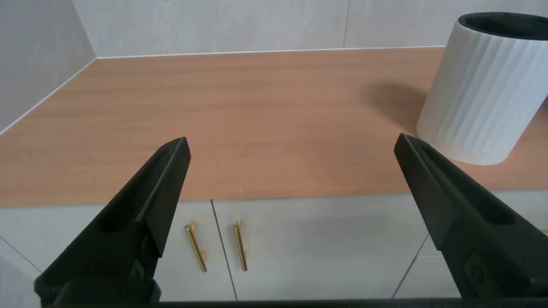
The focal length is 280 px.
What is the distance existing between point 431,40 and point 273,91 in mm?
551

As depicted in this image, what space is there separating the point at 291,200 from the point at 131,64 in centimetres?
64.6

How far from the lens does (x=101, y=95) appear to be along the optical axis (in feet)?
2.065

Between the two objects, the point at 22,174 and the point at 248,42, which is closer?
the point at 22,174

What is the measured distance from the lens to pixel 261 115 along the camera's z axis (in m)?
0.540

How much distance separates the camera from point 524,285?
0.062m

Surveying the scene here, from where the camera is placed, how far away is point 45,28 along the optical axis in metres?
0.621

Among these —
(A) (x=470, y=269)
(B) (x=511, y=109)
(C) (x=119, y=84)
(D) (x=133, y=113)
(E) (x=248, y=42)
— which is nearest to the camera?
(A) (x=470, y=269)

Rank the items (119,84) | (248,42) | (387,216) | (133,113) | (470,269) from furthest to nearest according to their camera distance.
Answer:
(248,42) > (119,84) > (133,113) > (387,216) > (470,269)

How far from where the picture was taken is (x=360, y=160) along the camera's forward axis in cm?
43.1

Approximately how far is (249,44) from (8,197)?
2.137 feet

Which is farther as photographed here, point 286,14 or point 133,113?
point 286,14

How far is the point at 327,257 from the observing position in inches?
21.27

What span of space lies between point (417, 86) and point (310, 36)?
1.115 feet

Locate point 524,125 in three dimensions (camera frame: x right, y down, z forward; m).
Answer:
(0.351, -0.046, 0.377)

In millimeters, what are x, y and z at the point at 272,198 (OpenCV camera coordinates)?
(1, 59, 408)

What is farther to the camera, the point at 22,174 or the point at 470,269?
the point at 22,174

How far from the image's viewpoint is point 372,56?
0.788m

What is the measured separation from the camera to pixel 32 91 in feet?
1.926

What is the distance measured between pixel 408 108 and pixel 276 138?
0.282 metres

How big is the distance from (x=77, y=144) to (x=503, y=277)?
0.579 metres

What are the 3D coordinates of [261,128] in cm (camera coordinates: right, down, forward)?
(-2.0, -5.4, 50.5)

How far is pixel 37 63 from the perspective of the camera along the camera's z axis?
60.0cm
